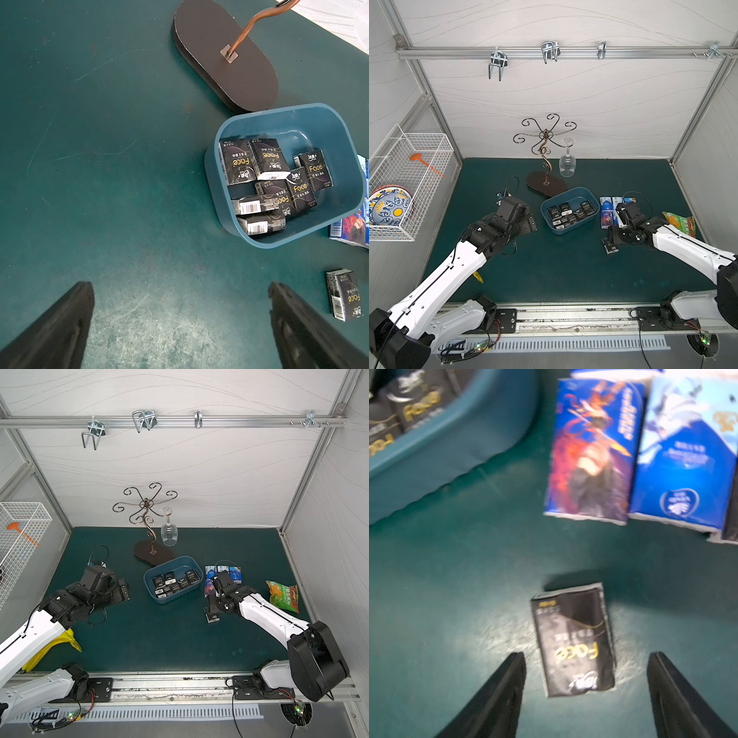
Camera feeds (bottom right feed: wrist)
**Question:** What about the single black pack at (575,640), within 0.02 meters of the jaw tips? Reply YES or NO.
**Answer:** NO

